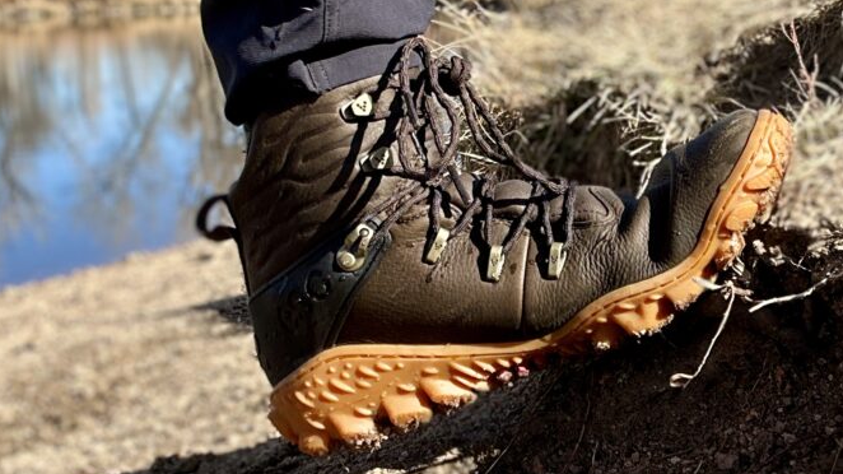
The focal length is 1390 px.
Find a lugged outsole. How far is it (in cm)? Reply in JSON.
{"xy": [474, 370], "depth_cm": 72.3}
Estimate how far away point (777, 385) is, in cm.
70.7
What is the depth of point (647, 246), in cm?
70.6
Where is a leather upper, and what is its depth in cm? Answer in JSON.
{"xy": [456, 287], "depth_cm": 71.9}
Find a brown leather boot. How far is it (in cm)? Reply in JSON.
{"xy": [460, 250], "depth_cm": 72.7}
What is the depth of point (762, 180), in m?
0.691
